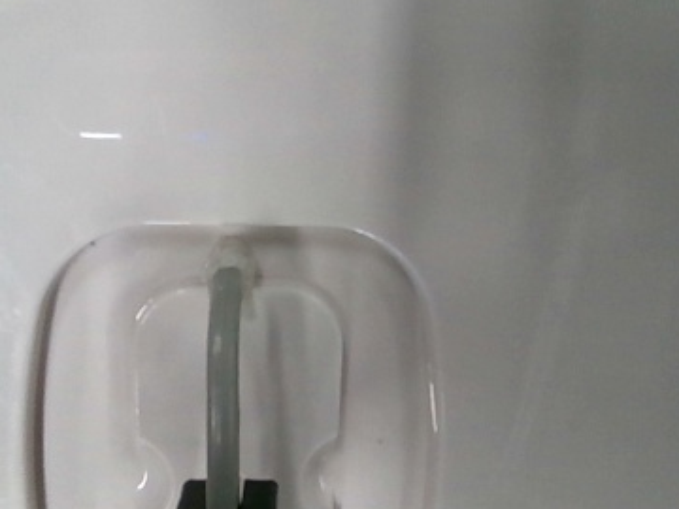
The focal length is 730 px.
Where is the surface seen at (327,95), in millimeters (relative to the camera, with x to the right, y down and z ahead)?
(-4, -42, 194)

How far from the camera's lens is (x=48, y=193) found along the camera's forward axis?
193 mm

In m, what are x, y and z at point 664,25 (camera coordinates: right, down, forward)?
(0.083, -0.059, 0.195)

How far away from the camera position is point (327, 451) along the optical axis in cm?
21.1

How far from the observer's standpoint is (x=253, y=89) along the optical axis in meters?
0.192

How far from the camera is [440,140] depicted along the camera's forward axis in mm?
198

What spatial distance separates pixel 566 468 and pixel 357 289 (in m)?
0.082

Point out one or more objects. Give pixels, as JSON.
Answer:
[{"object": "clear handle", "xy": [225, 357]}]

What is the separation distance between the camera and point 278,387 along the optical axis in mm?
207

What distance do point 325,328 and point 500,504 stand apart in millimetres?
75

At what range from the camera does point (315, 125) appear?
19.5 centimetres

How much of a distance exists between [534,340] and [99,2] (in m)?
0.150

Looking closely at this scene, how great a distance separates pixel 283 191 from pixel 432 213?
4.1 centimetres

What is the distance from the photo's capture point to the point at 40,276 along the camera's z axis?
0.197m

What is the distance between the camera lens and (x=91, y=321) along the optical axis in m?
0.201
